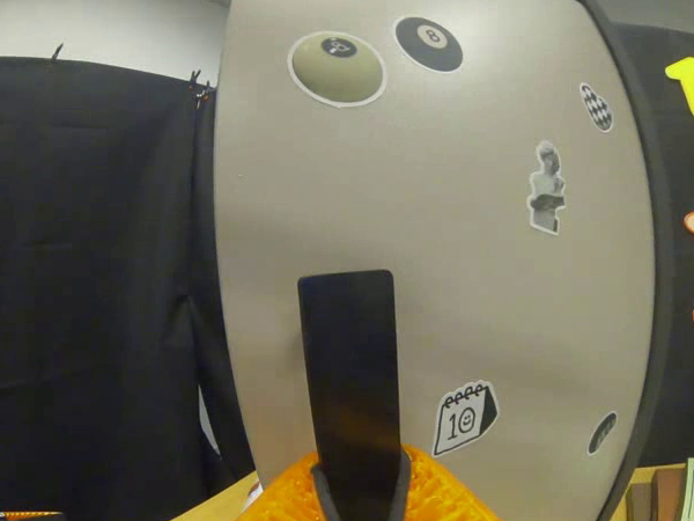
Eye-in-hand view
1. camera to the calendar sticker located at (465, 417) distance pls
about 6.2 in
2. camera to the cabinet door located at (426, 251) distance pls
about 6.2 in
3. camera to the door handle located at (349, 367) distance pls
about 4.6 in
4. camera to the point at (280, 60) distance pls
about 5.3 in
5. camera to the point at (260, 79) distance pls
about 5.2 in
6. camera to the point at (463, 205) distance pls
about 6.5 in
